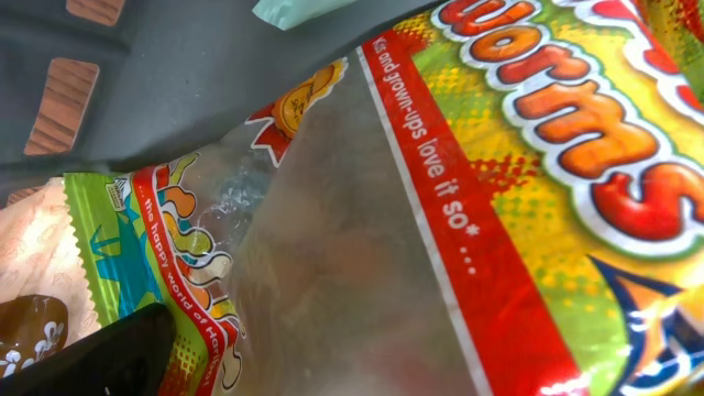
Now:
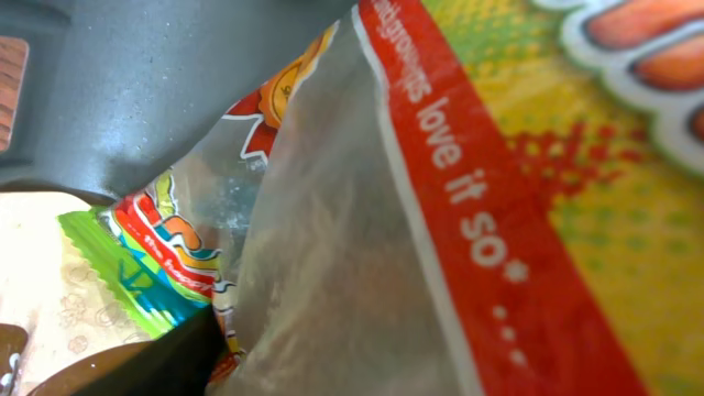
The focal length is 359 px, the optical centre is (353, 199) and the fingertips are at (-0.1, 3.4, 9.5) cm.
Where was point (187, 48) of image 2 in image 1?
[212, 73]
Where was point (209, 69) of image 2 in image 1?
[233, 90]
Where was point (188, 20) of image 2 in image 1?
[219, 51]
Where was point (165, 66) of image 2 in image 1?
[198, 86]
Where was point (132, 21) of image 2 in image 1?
[175, 51]
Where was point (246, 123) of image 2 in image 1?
[260, 124]
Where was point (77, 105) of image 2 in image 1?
[125, 115]
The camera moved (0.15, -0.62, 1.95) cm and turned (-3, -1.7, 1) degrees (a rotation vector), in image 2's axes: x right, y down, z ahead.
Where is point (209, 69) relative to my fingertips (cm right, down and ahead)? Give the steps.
Same point in image 1: (233, 90)
Lens distortion: small
Without the rotation = (233, 90) rotated by (3, 1.7, -1) degrees = (241, 72)
Parallax in x = 241 - 209 = 32 px
Pixels from centre = 241 - 353 = -112 px
Depth = (focal length × move right - pixels from centre × move ahead) / parallax = (359 × 0.15 - (-112) × 1.95) / 32 = (53.85 - (-218.4)) / 32 = 272.25 / 32 = 8.5 cm
Right of the camera = (x - centre x) × depth / focal length = (209 - 353) × 8.5 / 359 = -3.4 cm
Down from the camera = (y - centre y) × depth / focal length = (69 - 199) × 8.5 / 359 = -3.1 cm
Offset = (right, down, depth) - fingertips = (-3.4, -3.1, 8.5) - (-0.1, 3.4, 9.5) = (-3.3, -6.5, -1.0) cm
Would closing now pinch that exact spot? no
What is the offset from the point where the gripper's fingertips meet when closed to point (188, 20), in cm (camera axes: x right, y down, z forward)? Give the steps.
Same point in image 1: (219, 51)
Lens distortion: small
Without the rotation = (219, 51) rotated by (3, 1.7, -1) degrees = (225, 33)
Parallax in x = 225 - 188 = 37 px
Pixels from centre = 225 - 353 = -128 px
Depth = (focal length × move right - pixels from centre × move ahead) / parallax = (359 × 0.15 - (-128) × 1.95) / 37 = (53.85 - (-249.6)) / 37 = 303.45 / 37 = 8.2 cm
Right of the camera = (x - centre x) × depth / focal length = (188 - 353) × 8.2 / 359 = -3.8 cm
Down from the camera = (y - centre y) × depth / focal length = (20 - 199) × 8.2 / 359 = -4.1 cm
Offset = (right, down, depth) - fingertips = (-3.8, -4.1, 8.2) - (-0.1, 3.4, 9.5) = (-3.7, -7.5, -1.3) cm
Would closing now pinch that exact spot? no
